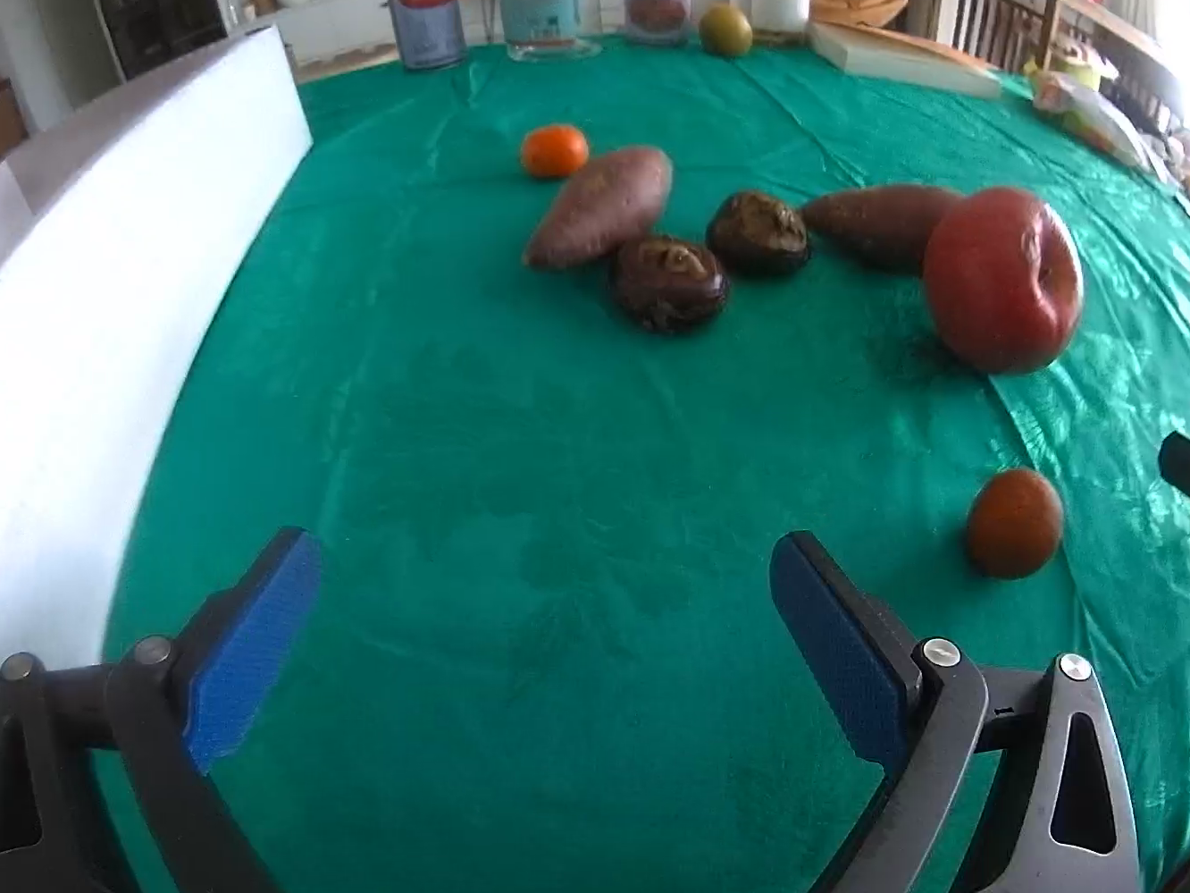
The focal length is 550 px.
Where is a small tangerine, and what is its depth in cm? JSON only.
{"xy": [553, 150], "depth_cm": 25.7}
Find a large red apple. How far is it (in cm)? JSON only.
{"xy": [1001, 279], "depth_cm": 12.8}
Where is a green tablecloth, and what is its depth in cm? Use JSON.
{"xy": [549, 465], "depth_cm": 16.1}
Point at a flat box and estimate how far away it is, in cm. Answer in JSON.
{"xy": [899, 53], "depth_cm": 37.4}
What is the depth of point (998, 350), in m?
0.136
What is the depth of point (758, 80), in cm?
36.5
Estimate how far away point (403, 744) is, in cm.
10.9
